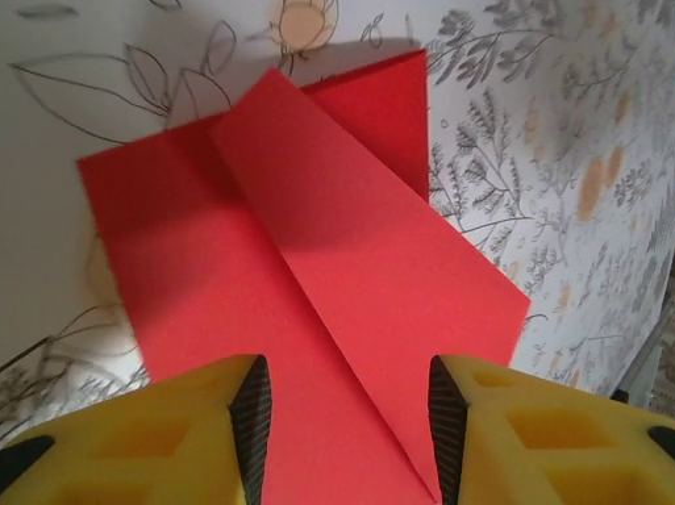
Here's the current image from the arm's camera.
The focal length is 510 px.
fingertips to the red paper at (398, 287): 35 mm
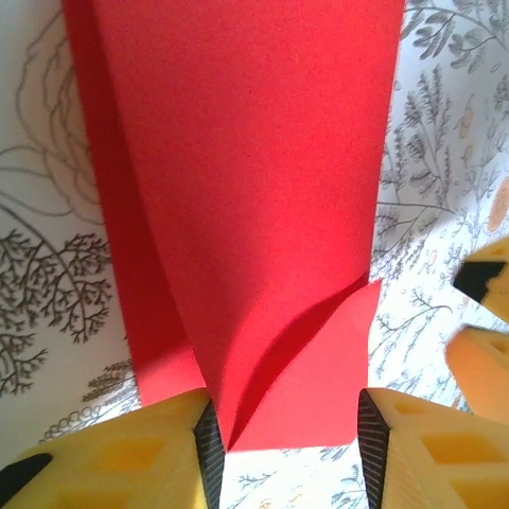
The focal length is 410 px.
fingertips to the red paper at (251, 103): 70 mm
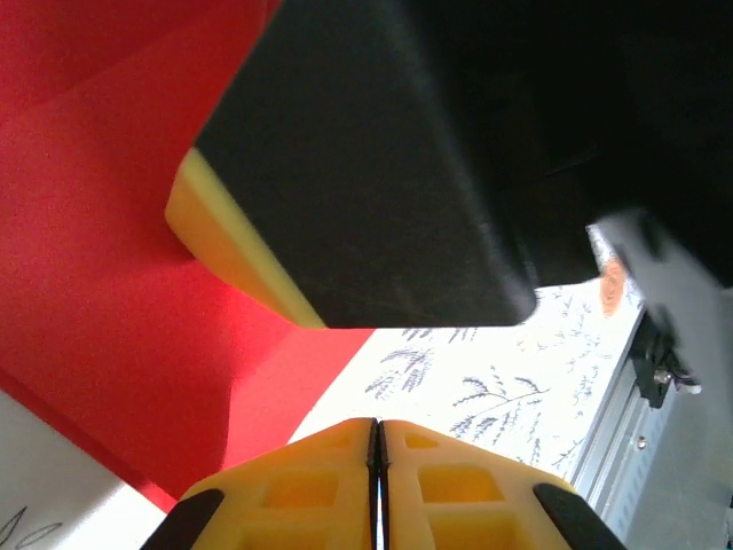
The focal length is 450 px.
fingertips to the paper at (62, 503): 64 mm
